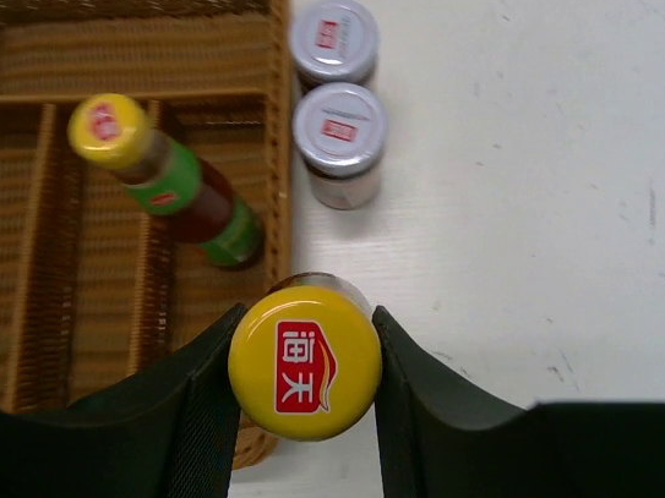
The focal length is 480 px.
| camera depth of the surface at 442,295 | 38.1 centimetres. |
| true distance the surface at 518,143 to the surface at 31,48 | 44.6 centimetres. |
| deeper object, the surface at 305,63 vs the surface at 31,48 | The surface at 31,48. |
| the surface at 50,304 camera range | 36.5 centimetres. |
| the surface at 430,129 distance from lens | 41.1 centimetres. |
